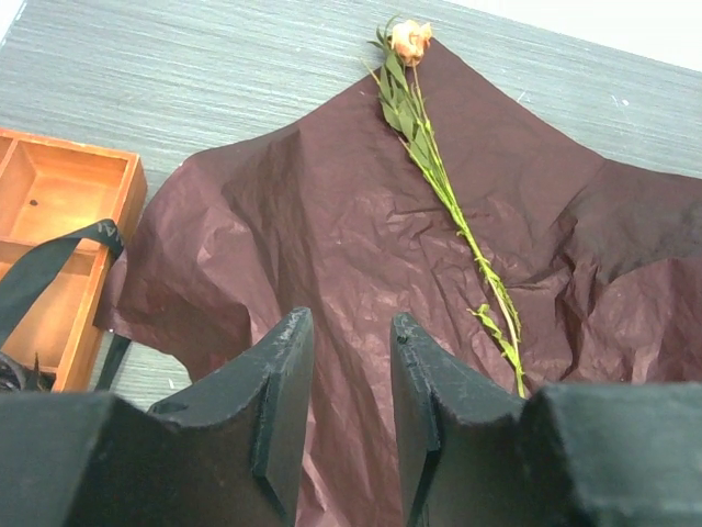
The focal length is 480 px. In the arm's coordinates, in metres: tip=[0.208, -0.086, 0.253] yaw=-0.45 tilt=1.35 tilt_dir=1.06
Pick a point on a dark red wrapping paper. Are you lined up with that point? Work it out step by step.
Dark red wrapping paper: at (655, 264)
Going straight down, the gripper lands at: (273, 429)
Gap right in the picture ≈ 0.290 m
Gap up in the picture ≈ 0.124 m
Picture right, in the arm's axes = (cos(yaw), sin(yaw)) = (cos(-0.45), sin(-0.45)) = (0.900, -0.435)
Picture up, in the arm's axes = (-sin(yaw), cos(yaw)) = (0.435, 0.900)
Move = gap right × picture right + gap up × picture up = 0.290 × (0.900, -0.435) + 0.124 × (0.435, 0.900) = (0.315, -0.015) m
New position = tip + move = (0.208, -0.086) + (0.315, -0.015) = (0.523, -0.101) m
Distance to move = √(0.315² + (-0.015)²) = 0.315 m
Lined up (within 0.02 m)? 0.315 ≥ 0.02, so no
